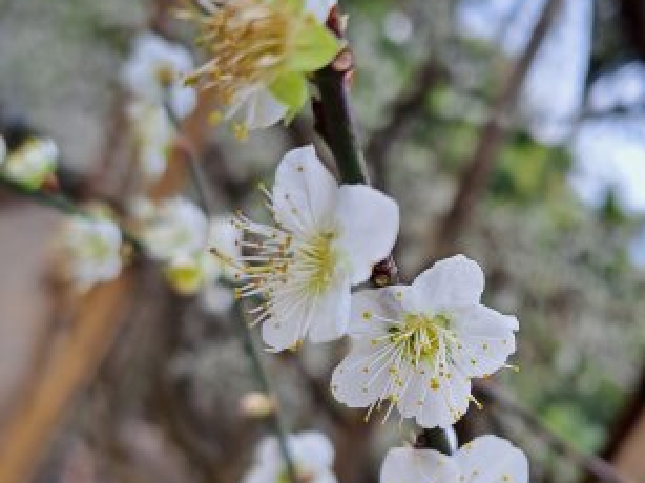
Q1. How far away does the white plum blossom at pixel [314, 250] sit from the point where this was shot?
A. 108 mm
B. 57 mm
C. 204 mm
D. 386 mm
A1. C

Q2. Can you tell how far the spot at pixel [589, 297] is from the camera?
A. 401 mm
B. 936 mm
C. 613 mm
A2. C

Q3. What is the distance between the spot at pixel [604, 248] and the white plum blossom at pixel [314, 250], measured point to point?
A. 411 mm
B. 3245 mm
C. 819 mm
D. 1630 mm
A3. A

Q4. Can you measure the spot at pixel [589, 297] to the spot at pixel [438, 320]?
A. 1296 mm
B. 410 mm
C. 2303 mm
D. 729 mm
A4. B

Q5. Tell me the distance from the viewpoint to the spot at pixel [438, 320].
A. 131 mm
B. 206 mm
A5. B

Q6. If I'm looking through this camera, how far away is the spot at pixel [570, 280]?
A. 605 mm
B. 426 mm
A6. A

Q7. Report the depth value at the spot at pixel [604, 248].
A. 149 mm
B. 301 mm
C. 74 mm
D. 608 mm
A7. D

